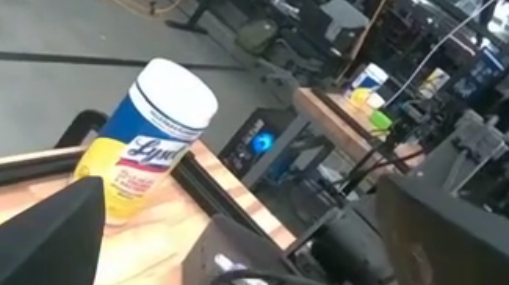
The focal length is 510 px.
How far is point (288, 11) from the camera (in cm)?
470.0
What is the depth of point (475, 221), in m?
0.081
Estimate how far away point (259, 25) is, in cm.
493.2
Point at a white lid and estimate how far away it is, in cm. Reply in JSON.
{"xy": [177, 93], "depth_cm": 63.1}
